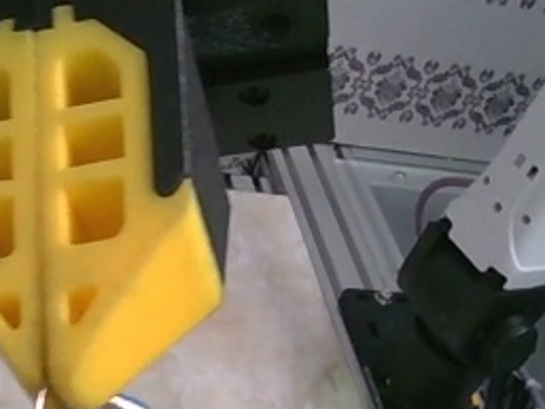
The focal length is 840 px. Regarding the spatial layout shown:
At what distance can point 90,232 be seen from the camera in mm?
140

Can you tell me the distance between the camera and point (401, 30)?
806 mm

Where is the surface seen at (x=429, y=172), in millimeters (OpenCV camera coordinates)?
(153, -30, 881)

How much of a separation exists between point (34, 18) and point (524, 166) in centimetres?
40.0

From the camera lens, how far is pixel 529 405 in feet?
2.141

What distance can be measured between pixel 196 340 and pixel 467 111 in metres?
0.419

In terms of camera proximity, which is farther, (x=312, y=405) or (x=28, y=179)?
(x=312, y=405)

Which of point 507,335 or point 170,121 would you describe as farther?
point 507,335

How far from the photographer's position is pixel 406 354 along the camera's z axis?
59.2cm

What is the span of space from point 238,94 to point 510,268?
1.175 ft

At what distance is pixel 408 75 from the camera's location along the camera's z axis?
839mm

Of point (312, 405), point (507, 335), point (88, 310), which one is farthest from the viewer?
point (312, 405)

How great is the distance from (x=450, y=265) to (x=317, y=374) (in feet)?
0.448

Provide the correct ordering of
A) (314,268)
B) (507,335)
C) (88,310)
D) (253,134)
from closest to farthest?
(88,310) → (253,134) → (507,335) → (314,268)

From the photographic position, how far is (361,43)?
2.637 ft

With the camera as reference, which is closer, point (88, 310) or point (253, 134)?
point (88, 310)

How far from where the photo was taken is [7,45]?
0.144 m

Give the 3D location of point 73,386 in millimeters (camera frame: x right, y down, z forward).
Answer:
(-31, 29, 128)

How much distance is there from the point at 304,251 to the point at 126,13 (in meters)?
0.586

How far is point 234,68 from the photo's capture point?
18.6 centimetres

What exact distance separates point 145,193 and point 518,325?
433 millimetres

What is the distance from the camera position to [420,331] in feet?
1.907

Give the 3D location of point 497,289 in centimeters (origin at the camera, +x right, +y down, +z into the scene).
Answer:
(12.9, 5.1, 51.7)
